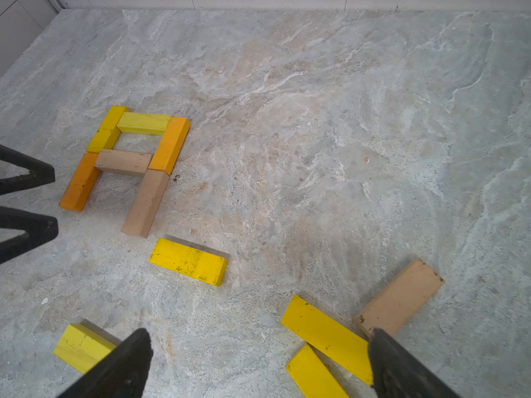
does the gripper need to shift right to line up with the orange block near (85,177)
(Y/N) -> N.
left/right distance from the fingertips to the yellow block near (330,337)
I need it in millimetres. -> Right 71mm.
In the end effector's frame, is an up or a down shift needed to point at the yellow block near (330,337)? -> Down.
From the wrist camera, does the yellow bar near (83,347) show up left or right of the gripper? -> Left.
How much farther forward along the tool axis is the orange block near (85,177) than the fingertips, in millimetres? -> Around 261mm.
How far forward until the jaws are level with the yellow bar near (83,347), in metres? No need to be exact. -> Around 0.09m.
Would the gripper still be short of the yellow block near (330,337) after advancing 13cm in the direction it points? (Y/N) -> N.
